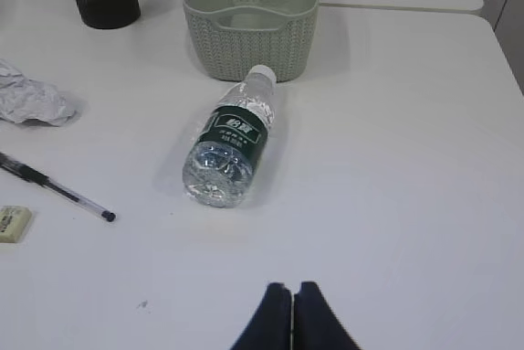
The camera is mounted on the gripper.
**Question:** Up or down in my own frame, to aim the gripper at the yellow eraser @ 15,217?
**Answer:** Down.

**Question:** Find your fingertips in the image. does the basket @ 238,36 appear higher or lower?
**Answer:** Higher.

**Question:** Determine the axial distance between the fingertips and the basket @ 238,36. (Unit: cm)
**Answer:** 42.4cm.

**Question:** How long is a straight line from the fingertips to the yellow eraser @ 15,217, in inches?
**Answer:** 14.3in.

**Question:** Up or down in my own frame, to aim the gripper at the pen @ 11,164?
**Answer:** Down.

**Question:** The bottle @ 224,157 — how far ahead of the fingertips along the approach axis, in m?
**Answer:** 0.278m.

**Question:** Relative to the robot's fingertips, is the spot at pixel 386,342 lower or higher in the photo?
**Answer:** Lower.

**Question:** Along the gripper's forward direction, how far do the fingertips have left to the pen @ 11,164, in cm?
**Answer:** 32.2cm.

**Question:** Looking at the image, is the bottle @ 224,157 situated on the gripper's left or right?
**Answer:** Left.

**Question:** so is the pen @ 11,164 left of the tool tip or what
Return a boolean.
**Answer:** True

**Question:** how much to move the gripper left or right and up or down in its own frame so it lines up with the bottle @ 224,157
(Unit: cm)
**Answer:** Left: 5.3cm, down: 5.4cm.

